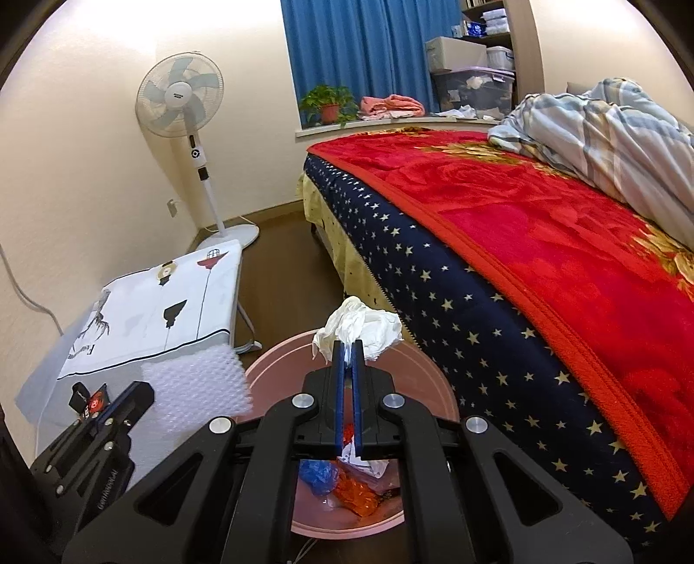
(1) From the camera, how far is the point at (246, 277) in millimeters? Leave out the unit.
Solution: 1133
(2) Measure the point at (208, 198) to the point at (270, 254), straight line. Use millimeters. Leave out the unit.
Solution: 462
(3) Tell me the distance from the viewpoint to the point at (270, 254). Use millimeters. Leave out the unit.
Solution: 1278
(4) Find the distance between the point at (191, 234) and the camera. Use millimeters. Leave out the unit.
Solution: 1352
(5) checking depth order, the point at (228, 441) or the point at (520, 398) nearer the camera?
Solution: point at (228, 441)
(6) what is distance of the point at (170, 248) to the camera
Use millimeters. Leave out the unit.
Solution: 1066
